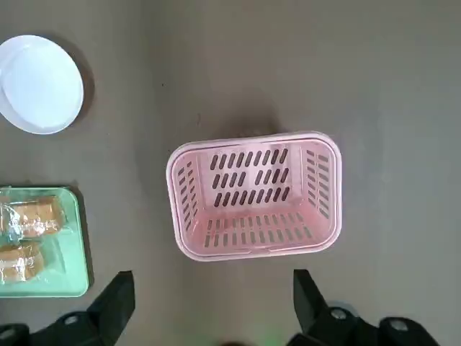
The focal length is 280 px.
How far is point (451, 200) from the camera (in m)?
0.60
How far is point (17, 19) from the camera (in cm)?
53.1
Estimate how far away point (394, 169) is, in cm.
58.6
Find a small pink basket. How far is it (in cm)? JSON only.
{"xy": [258, 196], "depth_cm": 60.6}
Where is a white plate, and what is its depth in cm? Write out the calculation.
Position in the image: (40, 78)
Opposite edges: (41, 37), (41, 133)
Apparent size = 133 − 37 = 96 px
Real size ≈ 18.3 cm
Depth = focal length × real size / apparent size = 280 × 18.3 / 96 = 53.4 cm
